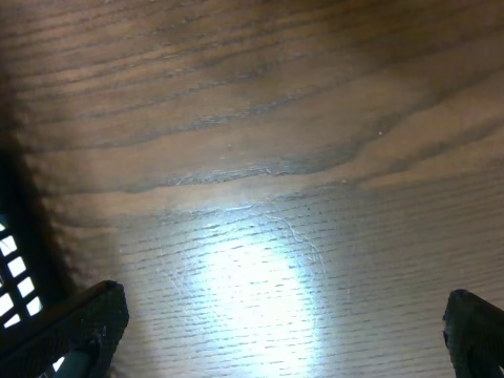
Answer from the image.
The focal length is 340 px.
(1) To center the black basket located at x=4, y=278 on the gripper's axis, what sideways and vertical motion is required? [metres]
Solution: To center the black basket located at x=4, y=278 on the tool axis, the gripper moves 0.139 m to the left and 0.040 m down.
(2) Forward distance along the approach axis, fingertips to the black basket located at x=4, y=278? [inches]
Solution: To be level with the black basket located at x=4, y=278, the gripper must still advance 2.4 in.
